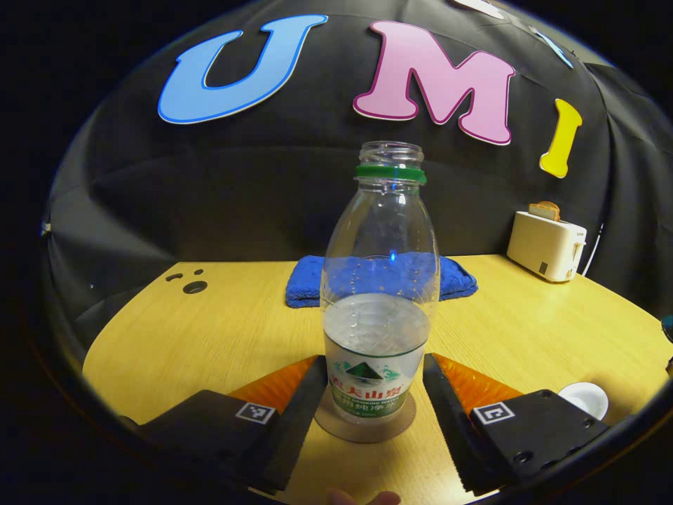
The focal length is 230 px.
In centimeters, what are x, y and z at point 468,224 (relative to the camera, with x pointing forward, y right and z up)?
(50.2, 33.0, 8.5)

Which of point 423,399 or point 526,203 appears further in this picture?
point 526,203

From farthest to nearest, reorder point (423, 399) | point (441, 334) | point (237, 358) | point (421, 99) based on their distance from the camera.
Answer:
1. point (421, 99)
2. point (441, 334)
3. point (237, 358)
4. point (423, 399)

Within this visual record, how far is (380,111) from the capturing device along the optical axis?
0.34 metres

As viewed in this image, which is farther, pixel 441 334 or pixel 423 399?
pixel 441 334

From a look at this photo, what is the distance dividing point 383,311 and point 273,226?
1.327 ft

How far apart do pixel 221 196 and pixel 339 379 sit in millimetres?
434

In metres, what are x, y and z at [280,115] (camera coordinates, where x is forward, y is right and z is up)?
(0.335, -0.119, 0.280)

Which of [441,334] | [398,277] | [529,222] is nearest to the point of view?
[398,277]

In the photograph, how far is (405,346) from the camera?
0.319ft

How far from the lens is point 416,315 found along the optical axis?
3.74 inches

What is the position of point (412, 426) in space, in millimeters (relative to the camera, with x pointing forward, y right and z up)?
(138, 57, -181)

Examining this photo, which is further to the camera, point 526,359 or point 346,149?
point 346,149

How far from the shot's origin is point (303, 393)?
0.10 m

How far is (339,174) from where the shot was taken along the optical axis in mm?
410

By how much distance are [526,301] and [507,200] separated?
1.054ft

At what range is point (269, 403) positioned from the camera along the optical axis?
8.5cm

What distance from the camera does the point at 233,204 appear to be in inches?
16.68

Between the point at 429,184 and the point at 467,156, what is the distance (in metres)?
0.12

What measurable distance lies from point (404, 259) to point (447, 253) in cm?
52.6

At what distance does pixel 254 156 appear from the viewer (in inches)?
14.75

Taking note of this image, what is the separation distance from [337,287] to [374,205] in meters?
0.04

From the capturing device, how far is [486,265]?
0.50m
